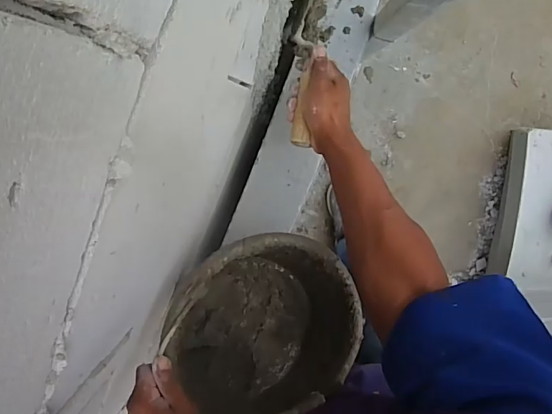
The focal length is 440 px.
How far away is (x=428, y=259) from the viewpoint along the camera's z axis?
444 millimetres

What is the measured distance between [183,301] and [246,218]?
25.0 centimetres

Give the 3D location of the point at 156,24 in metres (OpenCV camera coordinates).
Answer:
(-0.056, -0.086, 0.191)

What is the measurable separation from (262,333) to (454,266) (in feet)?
3.045

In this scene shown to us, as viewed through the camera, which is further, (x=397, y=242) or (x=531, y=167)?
(x=531, y=167)

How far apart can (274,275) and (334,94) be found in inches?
11.38

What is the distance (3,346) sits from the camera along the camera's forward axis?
0.167m

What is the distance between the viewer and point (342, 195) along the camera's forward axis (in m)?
0.517

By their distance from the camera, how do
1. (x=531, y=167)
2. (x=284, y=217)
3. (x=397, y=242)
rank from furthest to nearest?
(x=531, y=167) → (x=284, y=217) → (x=397, y=242)

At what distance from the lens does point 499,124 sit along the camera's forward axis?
4.134ft

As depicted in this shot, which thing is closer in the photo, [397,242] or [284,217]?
[397,242]

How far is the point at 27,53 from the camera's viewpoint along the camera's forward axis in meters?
0.106

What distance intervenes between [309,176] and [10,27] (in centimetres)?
62.8

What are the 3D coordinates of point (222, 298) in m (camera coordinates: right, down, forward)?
(-0.079, 0.143, 0.674)

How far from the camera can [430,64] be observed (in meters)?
1.226

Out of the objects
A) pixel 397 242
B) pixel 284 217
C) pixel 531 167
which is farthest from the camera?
pixel 531 167

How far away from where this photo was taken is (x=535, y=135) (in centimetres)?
107.0

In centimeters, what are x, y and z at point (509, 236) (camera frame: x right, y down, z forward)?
(68.5, 11.3, 116.2)

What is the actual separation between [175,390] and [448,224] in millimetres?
1097

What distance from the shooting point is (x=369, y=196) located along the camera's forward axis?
1.598 feet

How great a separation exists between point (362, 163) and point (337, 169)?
0.117 ft

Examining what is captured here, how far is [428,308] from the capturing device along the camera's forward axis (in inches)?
14.87
